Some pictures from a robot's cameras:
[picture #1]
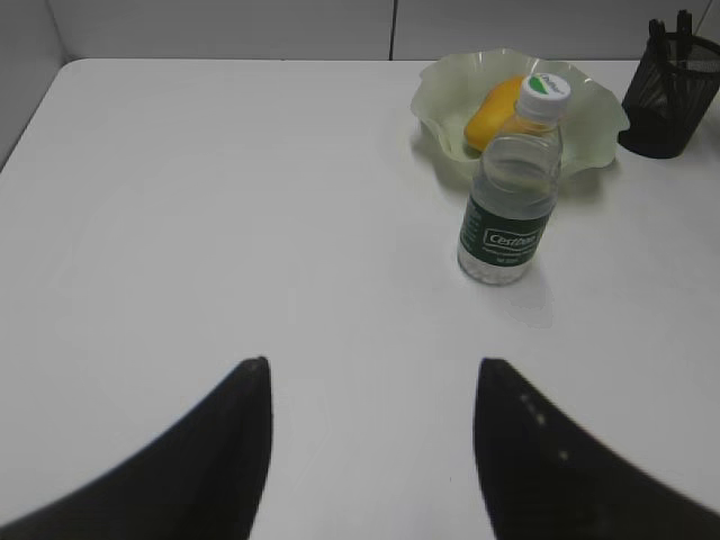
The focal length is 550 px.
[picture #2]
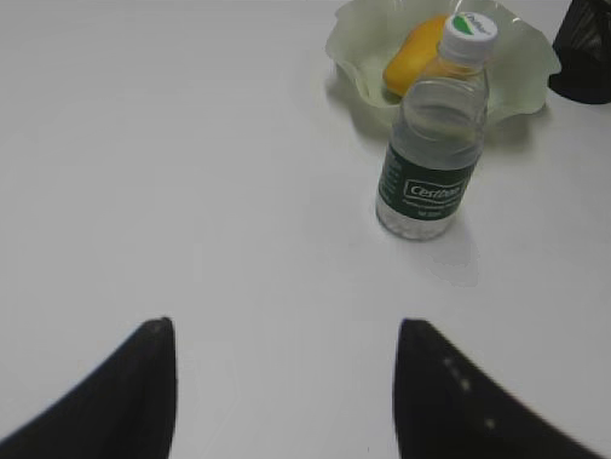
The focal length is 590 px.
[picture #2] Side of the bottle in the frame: right.
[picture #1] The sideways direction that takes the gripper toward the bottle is right.
